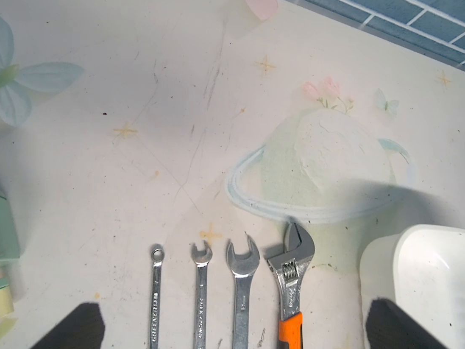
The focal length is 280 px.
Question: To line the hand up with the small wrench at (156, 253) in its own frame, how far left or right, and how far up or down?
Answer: The in-plane displacement from the gripper axis to the small wrench at (156, 253) amounts to 3.0 inches to the left and 5.0 inches down.

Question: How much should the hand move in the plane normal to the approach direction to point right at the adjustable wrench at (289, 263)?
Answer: It's 2.3 inches to the right and 6.1 inches down in the gripper's frame.

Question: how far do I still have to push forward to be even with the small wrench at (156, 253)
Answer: Still 5.5 inches.

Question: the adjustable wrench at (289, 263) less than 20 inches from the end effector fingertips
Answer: yes

